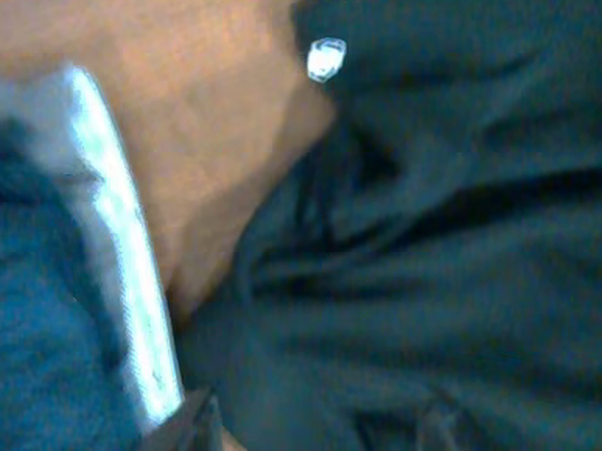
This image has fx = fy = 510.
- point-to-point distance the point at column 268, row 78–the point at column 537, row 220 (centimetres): 18
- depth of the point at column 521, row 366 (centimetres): 28
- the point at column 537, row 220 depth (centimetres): 28
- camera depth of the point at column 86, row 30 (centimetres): 31
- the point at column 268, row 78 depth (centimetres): 30
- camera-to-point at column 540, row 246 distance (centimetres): 28
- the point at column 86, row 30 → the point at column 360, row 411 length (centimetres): 27
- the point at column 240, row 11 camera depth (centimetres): 30
